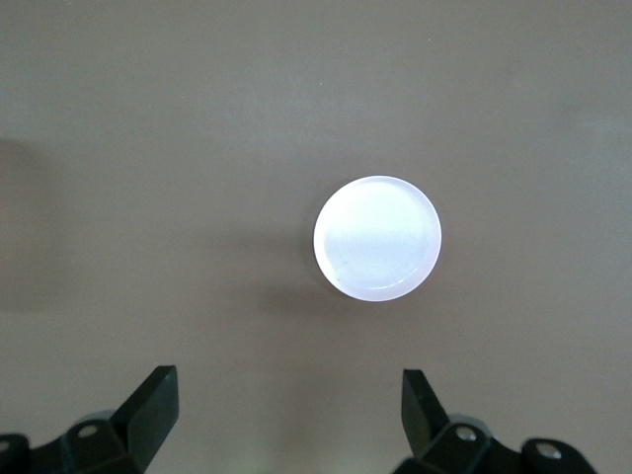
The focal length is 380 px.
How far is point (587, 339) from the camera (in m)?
0.609
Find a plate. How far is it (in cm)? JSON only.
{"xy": [378, 226], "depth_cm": 56.5}
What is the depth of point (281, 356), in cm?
60.3
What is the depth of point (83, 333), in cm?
58.9
